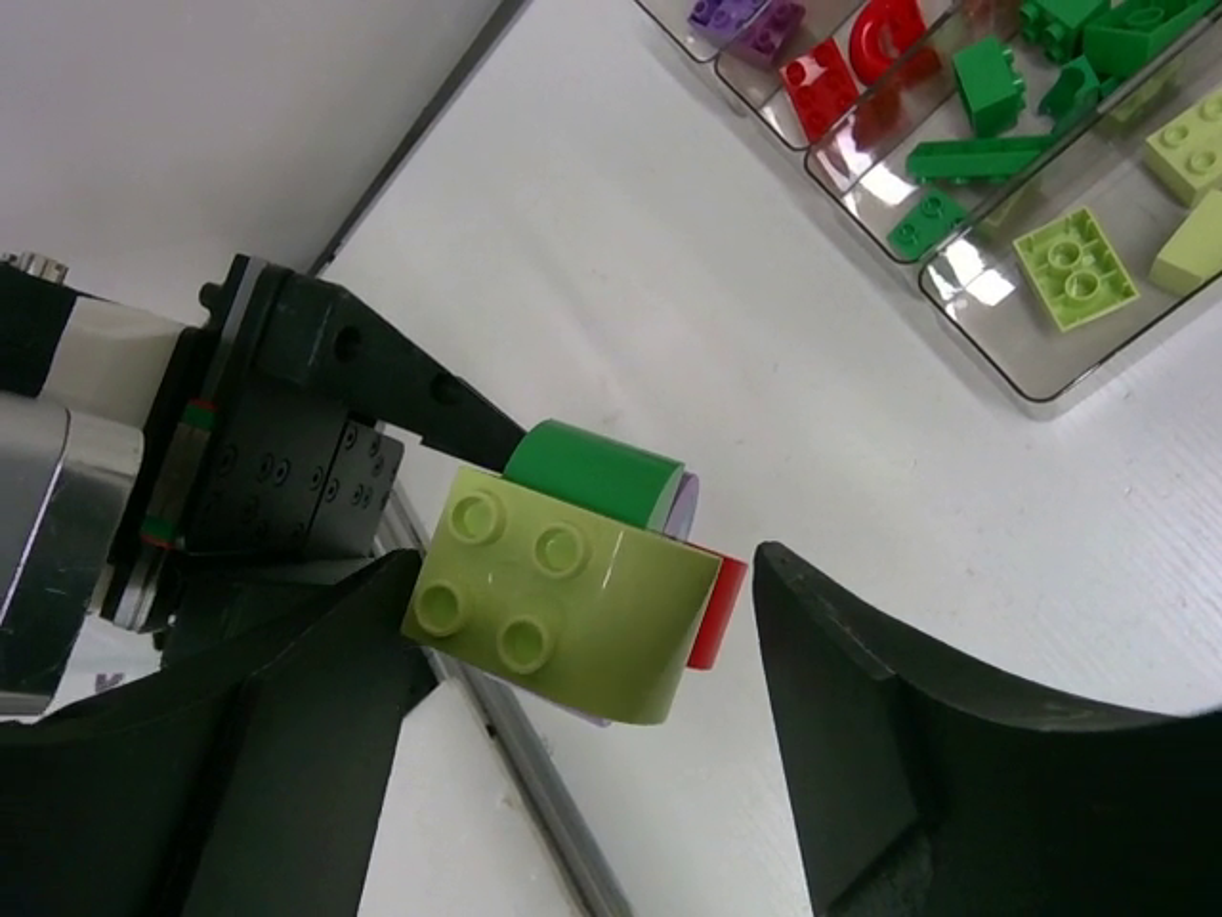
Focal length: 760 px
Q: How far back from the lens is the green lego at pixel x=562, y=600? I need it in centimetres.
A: The depth is 13.1 cm.
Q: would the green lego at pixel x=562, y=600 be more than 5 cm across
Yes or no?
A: no
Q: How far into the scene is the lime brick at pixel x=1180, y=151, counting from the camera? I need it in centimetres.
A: 30.9 cm from the camera.
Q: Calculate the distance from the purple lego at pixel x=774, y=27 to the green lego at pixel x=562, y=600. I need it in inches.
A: My estimate is 15.5 in.
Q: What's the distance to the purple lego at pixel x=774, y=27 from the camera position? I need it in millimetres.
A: 408 mm, roughly.
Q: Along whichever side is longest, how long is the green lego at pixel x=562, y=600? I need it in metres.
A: I'd put the green lego at pixel x=562, y=600 at 0.049 m.
